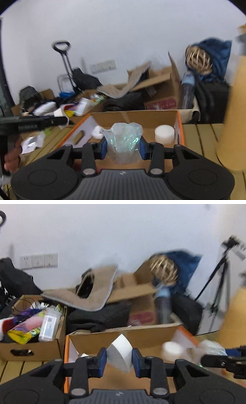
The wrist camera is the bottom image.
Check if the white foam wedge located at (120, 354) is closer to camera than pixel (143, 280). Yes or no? Yes.
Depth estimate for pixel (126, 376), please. Its depth is about 29.7 centimetres.
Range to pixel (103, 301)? Its depth is about 47.3 centimetres.
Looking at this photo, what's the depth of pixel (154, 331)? Somewhere near 38.9 centimetres.
